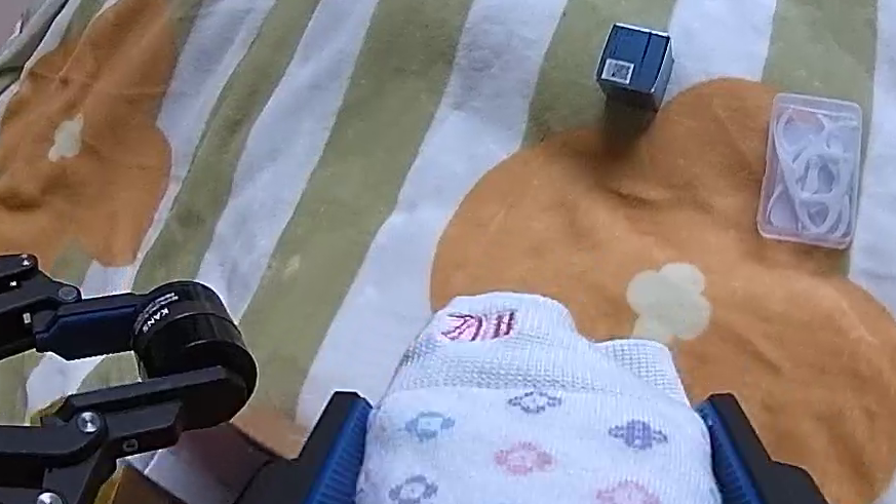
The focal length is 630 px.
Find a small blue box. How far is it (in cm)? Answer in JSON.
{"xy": [633, 67], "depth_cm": 34.3}
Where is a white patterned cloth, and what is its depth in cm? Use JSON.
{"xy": [537, 479], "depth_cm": 9.0}
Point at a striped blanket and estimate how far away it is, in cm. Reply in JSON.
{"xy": [309, 85], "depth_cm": 43.7}
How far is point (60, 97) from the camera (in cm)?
45.9
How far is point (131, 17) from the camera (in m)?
0.46
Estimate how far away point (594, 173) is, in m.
0.38
